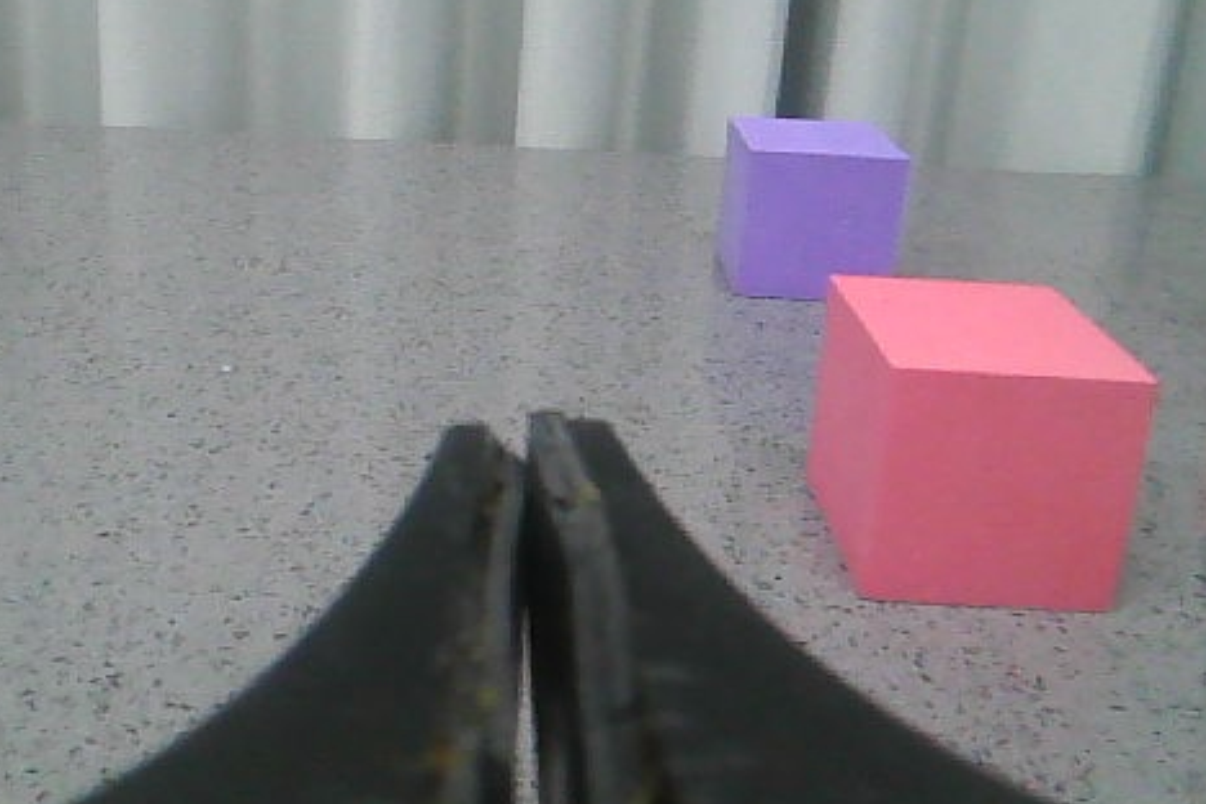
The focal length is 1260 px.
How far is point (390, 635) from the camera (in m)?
0.080
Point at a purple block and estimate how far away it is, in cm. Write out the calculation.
Pixel: (813, 186)
Endpoints: (806, 296), (819, 122)
Size in pixels = √((819 - 806)² + (296 - 122)²) = 174 px
Actual size ≈ 7.3 cm
Distance from the camera = focal length × actual size / size in pixels = 1260 × 7.3 / 174 = 52.9 cm
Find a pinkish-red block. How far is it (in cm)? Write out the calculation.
Pixel: (977, 441)
Endpoints: (814, 434), (1146, 453)
Size in pixels = √((1146 - 814)² + (453 - 434)²) = 333 px
Actual size ≈ 8.1 cm
Distance from the camera = focal length × actual size / size in pixels = 1260 × 8.1 / 333 = 30.6 cm
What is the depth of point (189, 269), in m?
0.494
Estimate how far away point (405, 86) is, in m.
0.718
